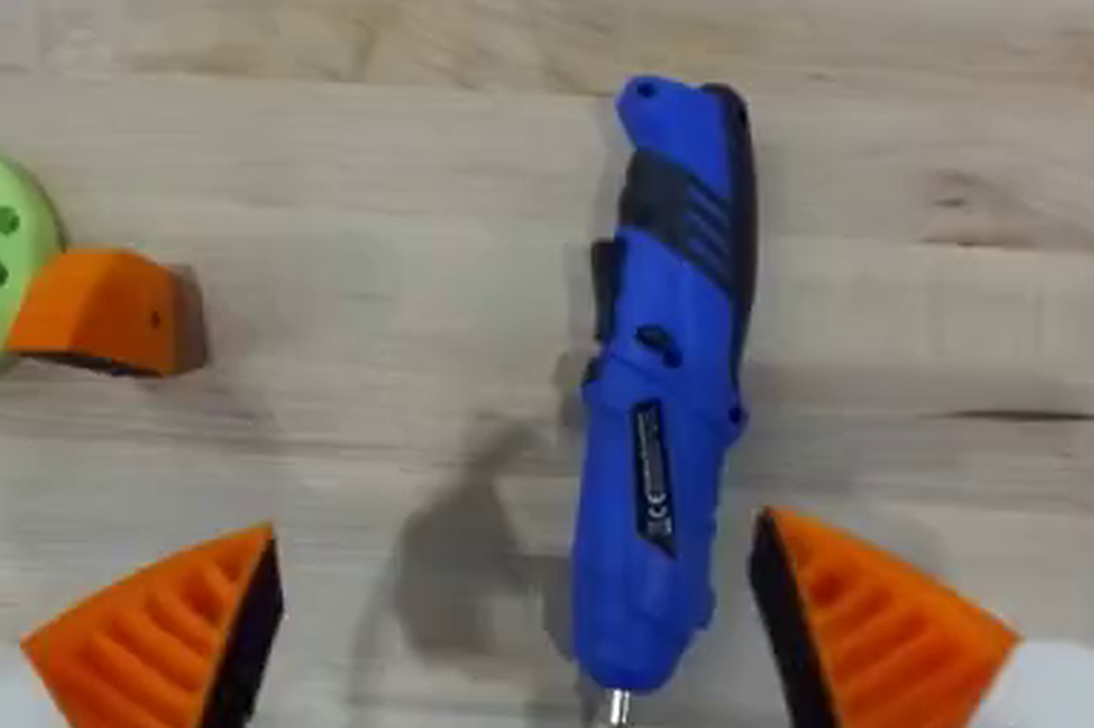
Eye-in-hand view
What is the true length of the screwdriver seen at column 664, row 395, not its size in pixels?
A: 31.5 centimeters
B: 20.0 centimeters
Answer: B
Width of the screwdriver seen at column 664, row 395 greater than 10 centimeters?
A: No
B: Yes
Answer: A
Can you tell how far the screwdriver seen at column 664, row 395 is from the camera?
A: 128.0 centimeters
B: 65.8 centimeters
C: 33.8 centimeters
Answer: C
